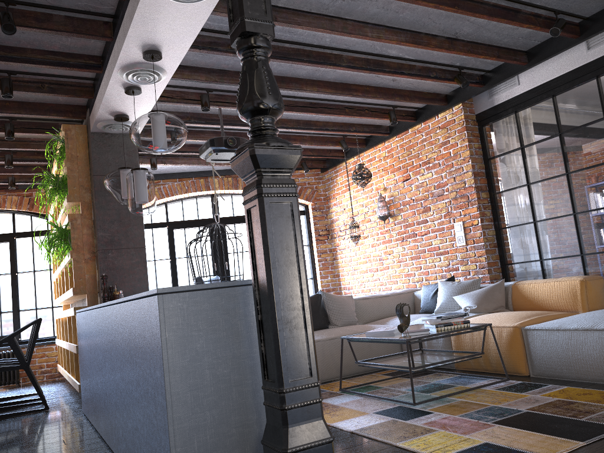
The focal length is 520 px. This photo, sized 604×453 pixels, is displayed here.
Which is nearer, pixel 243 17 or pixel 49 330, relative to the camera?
pixel 243 17

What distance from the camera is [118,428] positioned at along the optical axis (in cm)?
271

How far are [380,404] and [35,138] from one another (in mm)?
4545

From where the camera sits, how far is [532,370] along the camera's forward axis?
3665 millimetres

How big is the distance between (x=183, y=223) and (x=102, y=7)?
4762 millimetres

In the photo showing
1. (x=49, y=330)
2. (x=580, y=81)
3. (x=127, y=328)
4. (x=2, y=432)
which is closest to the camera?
(x=127, y=328)

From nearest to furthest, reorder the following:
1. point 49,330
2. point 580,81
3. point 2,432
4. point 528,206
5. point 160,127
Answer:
point 160,127, point 2,432, point 580,81, point 528,206, point 49,330

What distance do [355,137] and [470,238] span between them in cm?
221

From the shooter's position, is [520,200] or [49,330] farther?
[49,330]

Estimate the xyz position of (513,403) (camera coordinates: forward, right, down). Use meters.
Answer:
(2.96, 1.20, 0.99)

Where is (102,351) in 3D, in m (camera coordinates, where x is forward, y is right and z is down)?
(3.12, -1.19, 0.72)

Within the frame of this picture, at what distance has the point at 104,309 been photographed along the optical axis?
298 cm

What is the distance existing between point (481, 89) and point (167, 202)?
15.5 feet

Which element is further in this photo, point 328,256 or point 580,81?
point 328,256

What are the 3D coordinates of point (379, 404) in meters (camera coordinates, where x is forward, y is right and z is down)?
(3.32, 0.49, 1.11)

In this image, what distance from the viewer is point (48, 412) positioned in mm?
4532

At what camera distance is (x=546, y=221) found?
16.4ft

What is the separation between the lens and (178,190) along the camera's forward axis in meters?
7.65

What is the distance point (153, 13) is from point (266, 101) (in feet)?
5.13

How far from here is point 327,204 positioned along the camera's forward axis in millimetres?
8068

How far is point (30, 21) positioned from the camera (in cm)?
330

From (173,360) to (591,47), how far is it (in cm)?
446

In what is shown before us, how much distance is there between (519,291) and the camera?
4.62 m
